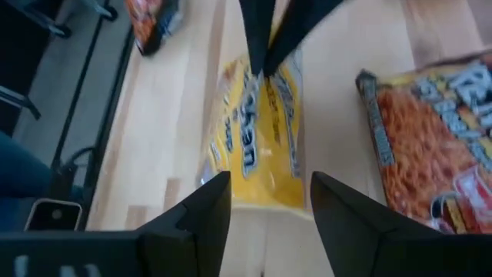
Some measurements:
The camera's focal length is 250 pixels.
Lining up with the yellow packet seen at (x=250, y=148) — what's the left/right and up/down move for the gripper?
1.0cm to the left / 0.7cm up
